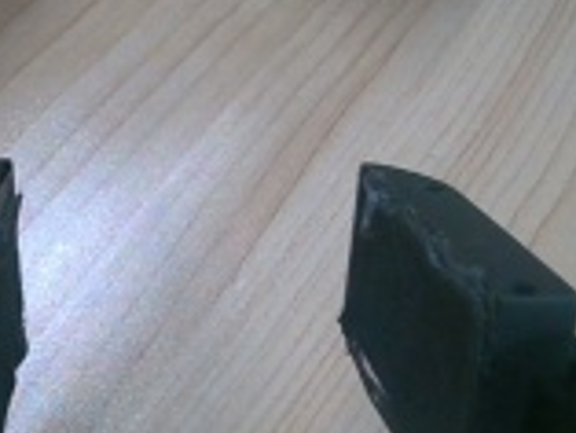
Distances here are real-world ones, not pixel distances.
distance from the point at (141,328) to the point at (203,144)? 0.045 m.
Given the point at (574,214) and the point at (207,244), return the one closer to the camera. The point at (207,244).
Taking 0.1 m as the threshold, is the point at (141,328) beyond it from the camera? Yes.
